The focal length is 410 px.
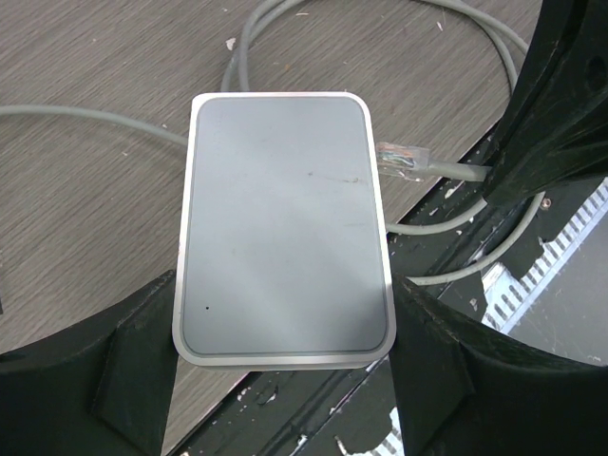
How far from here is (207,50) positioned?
306mm

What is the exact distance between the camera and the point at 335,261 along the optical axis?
0.133 metres

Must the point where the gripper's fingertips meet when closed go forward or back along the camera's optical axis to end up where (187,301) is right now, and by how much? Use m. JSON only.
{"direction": "back", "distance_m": 0.023}

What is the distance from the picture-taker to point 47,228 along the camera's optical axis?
0.266 meters

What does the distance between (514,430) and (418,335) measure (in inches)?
1.65

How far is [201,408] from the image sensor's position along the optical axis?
0.280m

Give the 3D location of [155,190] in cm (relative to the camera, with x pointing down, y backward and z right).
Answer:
(-2.7, -28.6, -10.5)

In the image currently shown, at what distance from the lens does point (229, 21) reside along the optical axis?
313 mm

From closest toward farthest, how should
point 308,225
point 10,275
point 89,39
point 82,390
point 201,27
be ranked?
point 82,390 < point 308,225 < point 10,275 < point 89,39 < point 201,27

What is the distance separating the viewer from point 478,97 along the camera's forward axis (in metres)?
0.363

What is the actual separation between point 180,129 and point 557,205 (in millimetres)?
325

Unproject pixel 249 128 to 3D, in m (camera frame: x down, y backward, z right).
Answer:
(-0.037, -0.151, -0.020)

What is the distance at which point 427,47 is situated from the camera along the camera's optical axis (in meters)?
0.355

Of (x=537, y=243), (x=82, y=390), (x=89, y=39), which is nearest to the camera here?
(x=82, y=390)

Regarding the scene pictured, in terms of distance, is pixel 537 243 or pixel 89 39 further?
pixel 537 243

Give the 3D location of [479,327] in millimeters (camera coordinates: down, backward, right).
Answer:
(22, -92, 39)

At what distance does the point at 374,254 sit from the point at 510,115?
71 millimetres

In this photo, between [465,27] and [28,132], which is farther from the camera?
[465,27]

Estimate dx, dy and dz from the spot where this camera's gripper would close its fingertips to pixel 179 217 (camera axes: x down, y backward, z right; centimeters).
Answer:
(-2.7, -14.0, -8.1)

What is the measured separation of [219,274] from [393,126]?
25.2 centimetres

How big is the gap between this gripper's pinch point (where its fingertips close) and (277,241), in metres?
0.020

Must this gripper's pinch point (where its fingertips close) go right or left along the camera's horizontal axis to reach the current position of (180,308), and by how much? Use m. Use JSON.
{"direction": "left", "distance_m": 0.030}

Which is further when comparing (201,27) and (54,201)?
(201,27)

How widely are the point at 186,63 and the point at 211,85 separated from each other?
0.078ft

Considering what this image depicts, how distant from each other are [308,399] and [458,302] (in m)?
0.142

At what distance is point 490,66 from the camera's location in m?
0.370

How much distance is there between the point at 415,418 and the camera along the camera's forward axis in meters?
0.107
